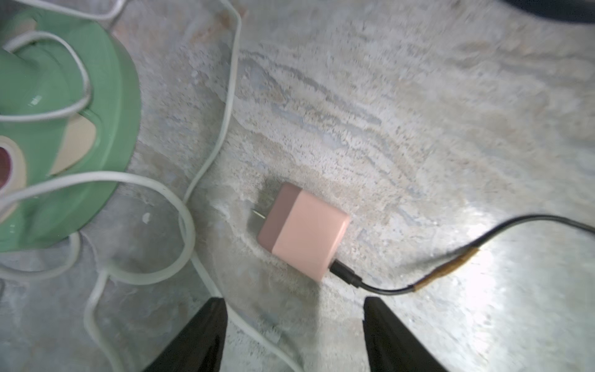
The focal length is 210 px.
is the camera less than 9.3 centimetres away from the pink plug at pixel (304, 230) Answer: Nope
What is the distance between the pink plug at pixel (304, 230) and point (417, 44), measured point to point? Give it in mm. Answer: ~149 millimetres
